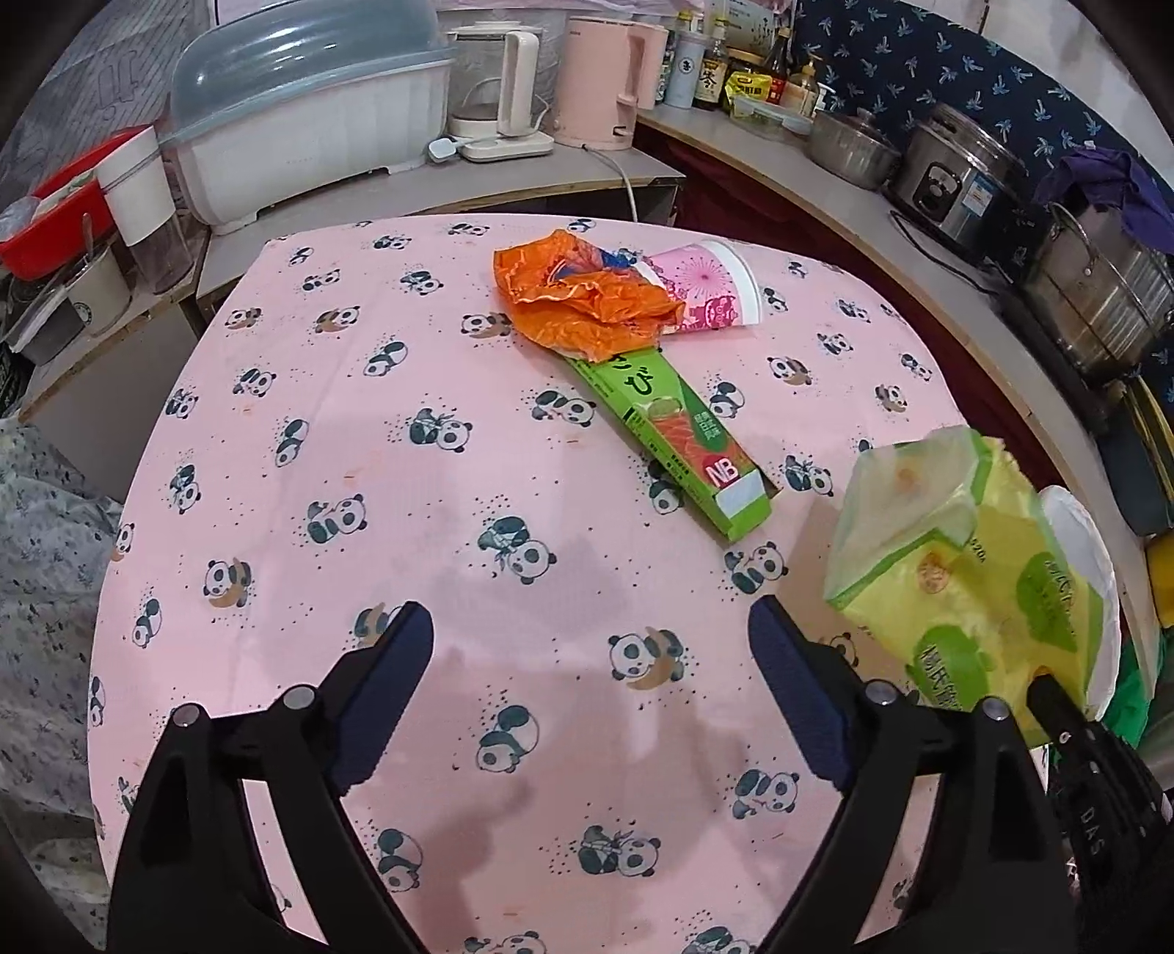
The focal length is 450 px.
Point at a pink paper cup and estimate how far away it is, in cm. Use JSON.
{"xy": [709, 287], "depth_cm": 28.7}
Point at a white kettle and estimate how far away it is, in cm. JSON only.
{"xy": [500, 96], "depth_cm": 49.5}
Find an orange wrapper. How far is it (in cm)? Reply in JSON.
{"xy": [580, 294], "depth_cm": 24.2}
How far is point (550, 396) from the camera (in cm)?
26.3
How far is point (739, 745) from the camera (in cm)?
17.1
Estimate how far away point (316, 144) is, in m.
0.370
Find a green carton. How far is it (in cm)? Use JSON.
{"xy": [683, 448], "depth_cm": 22.4}
